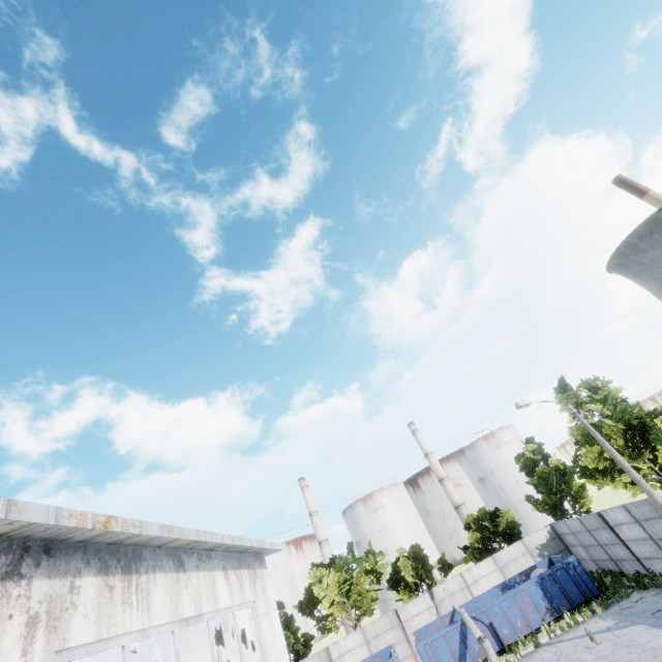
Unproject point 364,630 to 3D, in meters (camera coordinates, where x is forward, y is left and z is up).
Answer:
(26.64, -2.71, -24.10)

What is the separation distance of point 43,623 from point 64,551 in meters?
0.66

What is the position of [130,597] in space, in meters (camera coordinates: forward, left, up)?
(4.36, 2.64, -3.51)

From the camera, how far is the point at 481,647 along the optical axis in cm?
2002

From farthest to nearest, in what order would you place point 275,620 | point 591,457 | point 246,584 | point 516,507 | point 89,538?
point 516,507 → point 591,457 → point 275,620 → point 246,584 → point 89,538

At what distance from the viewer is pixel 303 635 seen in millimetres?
31266

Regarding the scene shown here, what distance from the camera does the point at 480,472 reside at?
60250mm

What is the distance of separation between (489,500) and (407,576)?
38.8m

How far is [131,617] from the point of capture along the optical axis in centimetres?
425

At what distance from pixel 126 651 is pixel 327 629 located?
35.9 m

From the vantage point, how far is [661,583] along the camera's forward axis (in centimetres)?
1767

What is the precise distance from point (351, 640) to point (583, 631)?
17222mm

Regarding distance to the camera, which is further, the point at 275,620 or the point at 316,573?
the point at 316,573

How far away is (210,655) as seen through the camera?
5.55 meters

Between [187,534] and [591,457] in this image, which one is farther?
[591,457]

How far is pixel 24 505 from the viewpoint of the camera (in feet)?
10.2

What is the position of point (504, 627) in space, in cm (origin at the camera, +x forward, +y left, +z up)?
(2033, -1064, -1820)

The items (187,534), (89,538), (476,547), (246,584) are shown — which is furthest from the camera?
(476,547)

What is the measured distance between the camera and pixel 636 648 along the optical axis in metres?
13.8

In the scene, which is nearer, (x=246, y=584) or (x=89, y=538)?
(x=89, y=538)

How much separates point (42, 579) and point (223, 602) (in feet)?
13.6

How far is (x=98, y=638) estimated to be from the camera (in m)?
3.71

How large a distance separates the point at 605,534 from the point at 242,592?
25941 mm
